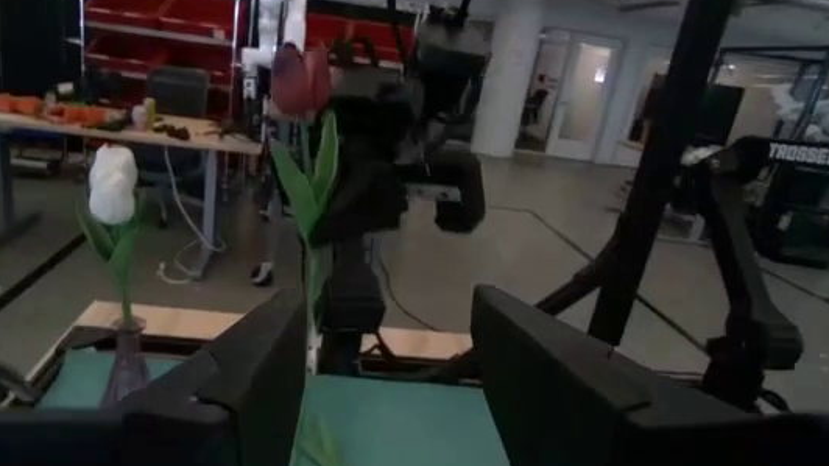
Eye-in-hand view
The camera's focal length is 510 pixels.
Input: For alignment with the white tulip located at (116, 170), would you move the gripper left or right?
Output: left
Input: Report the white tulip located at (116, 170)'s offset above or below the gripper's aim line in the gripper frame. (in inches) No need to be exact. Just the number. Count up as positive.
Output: -2
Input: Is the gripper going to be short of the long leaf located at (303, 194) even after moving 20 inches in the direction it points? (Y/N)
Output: N
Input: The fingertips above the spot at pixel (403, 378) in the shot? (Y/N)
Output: Y
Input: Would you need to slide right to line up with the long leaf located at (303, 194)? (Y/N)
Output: N
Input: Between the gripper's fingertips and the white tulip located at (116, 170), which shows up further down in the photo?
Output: the gripper's fingertips
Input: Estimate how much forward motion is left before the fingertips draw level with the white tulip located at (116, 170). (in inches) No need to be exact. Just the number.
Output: 12
